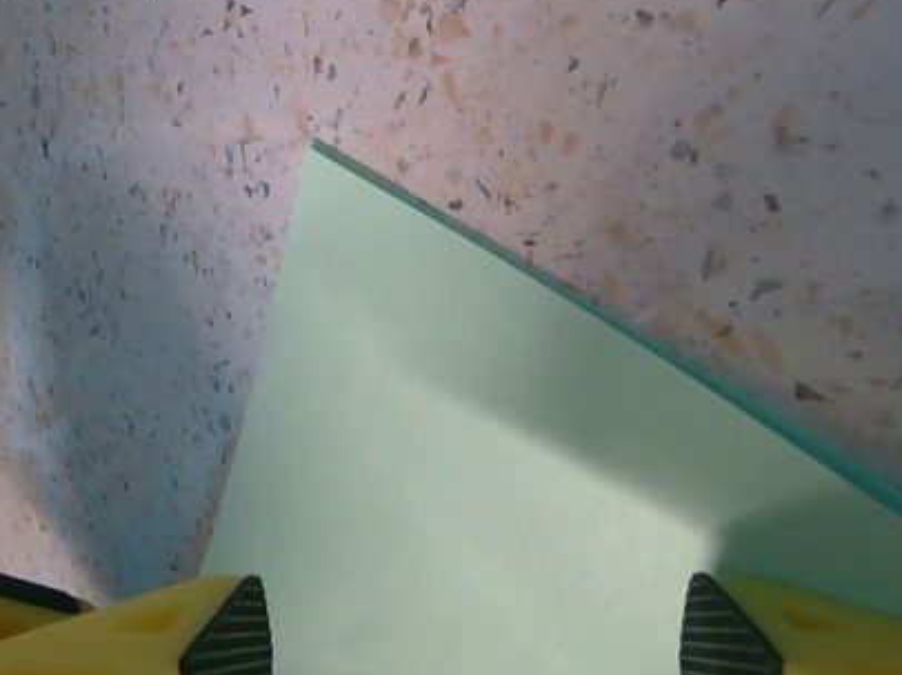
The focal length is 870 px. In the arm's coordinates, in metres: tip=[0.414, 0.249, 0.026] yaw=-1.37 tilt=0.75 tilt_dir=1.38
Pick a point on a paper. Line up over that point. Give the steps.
Paper: pixel (485, 489)
Spot straight below the gripper: (570, 558)
Error right in the image ≈ -0.013 m
Error up in the image ≈ 0.005 m
Image right, in the arm's axes = (cos(yaw), sin(yaw)) = (cos(-1.37), sin(-1.37)) = (0.199, -0.980)
Image up, in the arm's axes = (-sin(yaw), cos(yaw)) = (0.980, 0.199)
Move = error right × image right + error up × image up = -0.013 × (0.199, -0.980) + 0.005 × (0.980, 0.199) = (0.002, 0.014) m
Goal = tip + move = (0.414, 0.249) + (0.002, 0.014) = (0.416, 0.263) m
Length of the move = √(0.002² + 0.014²) = 0.014 m
Lined up before the move (within 0.02 m)? 0.014 < 0.02, so yes
